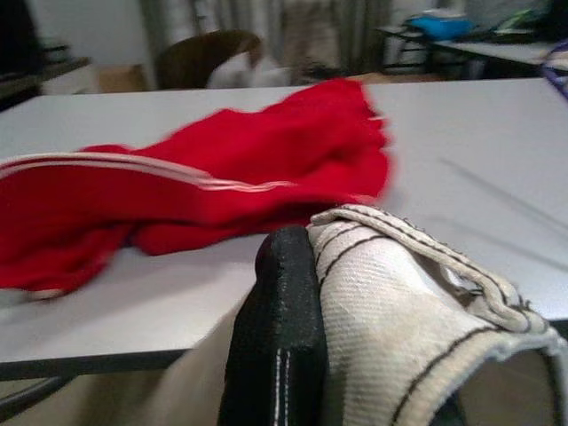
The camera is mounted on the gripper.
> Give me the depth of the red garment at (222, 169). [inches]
13 in
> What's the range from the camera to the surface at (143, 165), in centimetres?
25 cm
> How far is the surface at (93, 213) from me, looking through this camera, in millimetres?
258 mm
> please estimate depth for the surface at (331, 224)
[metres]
0.09 m
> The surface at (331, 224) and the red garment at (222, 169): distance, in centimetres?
25 cm
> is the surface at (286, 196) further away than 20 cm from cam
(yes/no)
Yes
